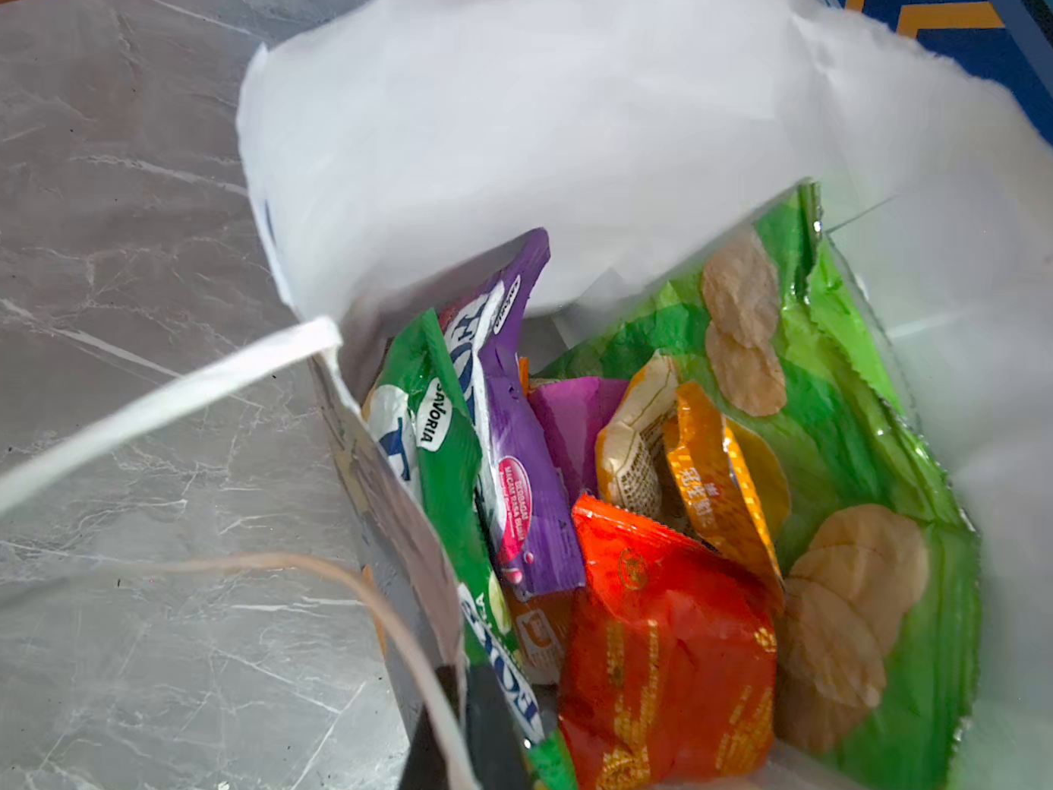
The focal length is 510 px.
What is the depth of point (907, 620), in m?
0.146
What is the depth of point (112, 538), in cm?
30.4
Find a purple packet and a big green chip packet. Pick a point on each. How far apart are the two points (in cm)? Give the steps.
Purple packet: pixel (525, 504), depth ≈ 16.6 cm
Big green chip packet: pixel (855, 457), depth ≈ 16.2 cm
Gap across the image ≈ 10.5 cm
Depth gap = 16.6 − 16.2 = 0.4 cm
Distance = √(gap across the image² + depth gap²) = √(10.5² + 0.4²) = 10.5 cm
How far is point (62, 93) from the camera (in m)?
0.352
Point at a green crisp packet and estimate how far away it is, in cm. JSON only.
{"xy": [874, 539], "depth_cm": 15.9}
